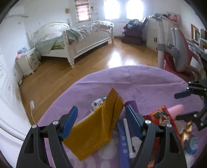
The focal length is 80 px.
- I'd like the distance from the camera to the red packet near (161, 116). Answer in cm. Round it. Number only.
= 9
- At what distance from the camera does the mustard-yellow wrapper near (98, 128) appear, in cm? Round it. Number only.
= 11
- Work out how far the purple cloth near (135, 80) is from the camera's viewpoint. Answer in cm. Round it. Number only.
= 20
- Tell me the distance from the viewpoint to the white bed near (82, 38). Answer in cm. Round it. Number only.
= 122
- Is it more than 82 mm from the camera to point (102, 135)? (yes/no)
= yes
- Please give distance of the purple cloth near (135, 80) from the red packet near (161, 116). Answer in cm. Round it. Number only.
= 13
